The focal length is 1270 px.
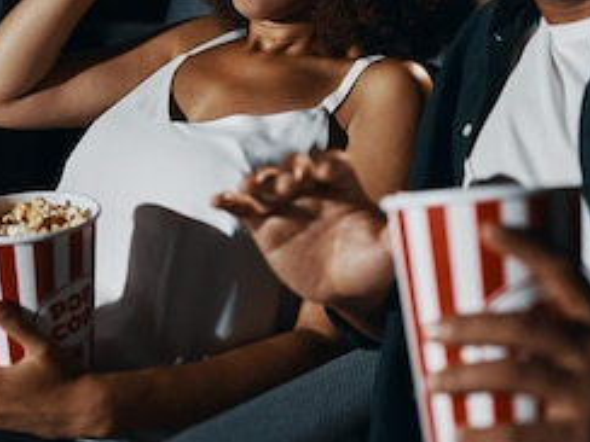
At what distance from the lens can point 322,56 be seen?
158cm

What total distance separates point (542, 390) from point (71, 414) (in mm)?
627

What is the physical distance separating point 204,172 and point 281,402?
0.34 meters

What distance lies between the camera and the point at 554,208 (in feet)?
2.40

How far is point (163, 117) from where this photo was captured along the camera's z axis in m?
1.52

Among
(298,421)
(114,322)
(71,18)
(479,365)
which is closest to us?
(479,365)

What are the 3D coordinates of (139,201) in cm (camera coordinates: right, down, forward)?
(-17, -2, 145)

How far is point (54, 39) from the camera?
1693mm

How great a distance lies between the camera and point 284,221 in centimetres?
104

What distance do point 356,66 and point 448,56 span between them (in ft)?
0.77

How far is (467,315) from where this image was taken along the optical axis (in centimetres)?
73

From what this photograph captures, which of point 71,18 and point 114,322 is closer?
point 114,322

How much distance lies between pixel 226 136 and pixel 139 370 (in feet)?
1.00

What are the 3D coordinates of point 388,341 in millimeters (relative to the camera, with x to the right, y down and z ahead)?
(86, 111, 1184)

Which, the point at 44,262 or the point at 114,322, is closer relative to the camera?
the point at 44,262

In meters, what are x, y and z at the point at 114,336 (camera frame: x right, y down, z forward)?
(-0.19, 0.12, 1.41)

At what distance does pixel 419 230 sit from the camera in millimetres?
744

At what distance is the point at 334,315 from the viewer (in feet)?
4.15

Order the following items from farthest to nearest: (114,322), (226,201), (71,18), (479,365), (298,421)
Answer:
(71,18) > (114,322) > (298,421) > (226,201) > (479,365)

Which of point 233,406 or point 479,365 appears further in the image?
point 233,406

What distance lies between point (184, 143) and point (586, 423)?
815mm

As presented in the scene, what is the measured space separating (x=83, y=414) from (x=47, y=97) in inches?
24.0

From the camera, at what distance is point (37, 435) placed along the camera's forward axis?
1282mm
